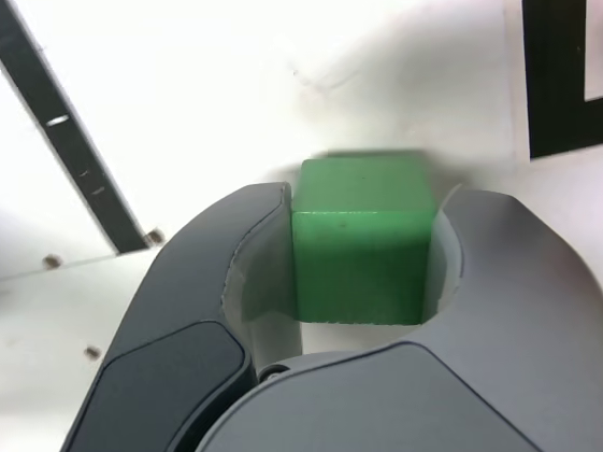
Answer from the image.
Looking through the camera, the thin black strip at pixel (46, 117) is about one hundred seventy-three millimetres away.
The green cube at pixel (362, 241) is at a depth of one hundred twelve millimetres.
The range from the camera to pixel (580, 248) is one hundred seventy-six millimetres.
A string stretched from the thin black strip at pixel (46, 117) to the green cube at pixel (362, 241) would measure one hundred forty-seven millimetres.
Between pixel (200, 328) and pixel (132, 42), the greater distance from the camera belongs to pixel (132, 42).
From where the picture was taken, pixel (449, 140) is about one hundred fifty-nine millimetres away.
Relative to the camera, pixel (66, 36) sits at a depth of one hundred fifty-five millimetres.
